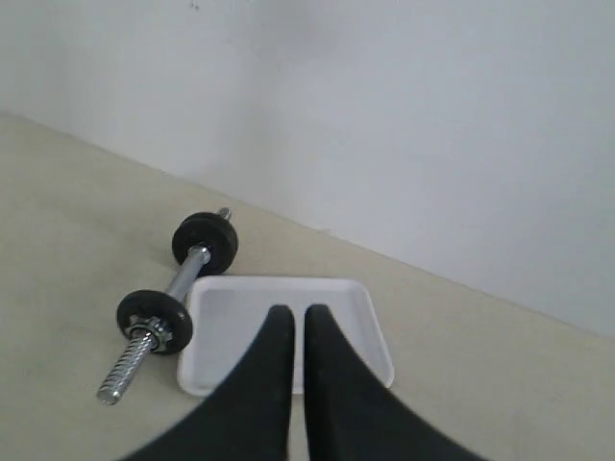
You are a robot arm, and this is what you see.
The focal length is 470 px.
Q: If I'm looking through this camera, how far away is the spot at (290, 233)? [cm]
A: 80.2 centimeters
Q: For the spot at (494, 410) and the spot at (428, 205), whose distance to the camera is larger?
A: the spot at (428, 205)
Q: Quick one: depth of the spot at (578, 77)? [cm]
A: 54.3 centimeters
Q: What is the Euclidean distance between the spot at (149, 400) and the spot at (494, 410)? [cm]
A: 39.2 centimeters
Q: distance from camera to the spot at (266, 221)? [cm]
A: 82.3 centimeters
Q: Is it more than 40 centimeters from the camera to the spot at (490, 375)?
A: yes
